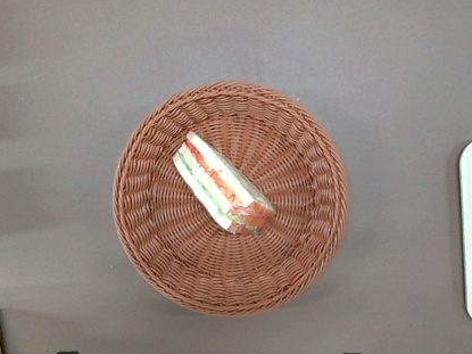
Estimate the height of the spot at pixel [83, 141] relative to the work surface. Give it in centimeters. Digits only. 0.0
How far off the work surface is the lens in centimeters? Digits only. 60.0
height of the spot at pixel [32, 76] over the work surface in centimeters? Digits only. 0.0
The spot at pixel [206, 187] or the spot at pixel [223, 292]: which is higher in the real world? spot at pixel [206, 187]
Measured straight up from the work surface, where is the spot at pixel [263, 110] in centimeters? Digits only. 3.5
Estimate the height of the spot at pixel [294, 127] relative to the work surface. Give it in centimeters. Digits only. 3.8
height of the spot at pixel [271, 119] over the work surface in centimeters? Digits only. 2.6
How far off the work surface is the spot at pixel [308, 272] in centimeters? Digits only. 5.1
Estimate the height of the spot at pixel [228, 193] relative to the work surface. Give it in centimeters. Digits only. 11.5
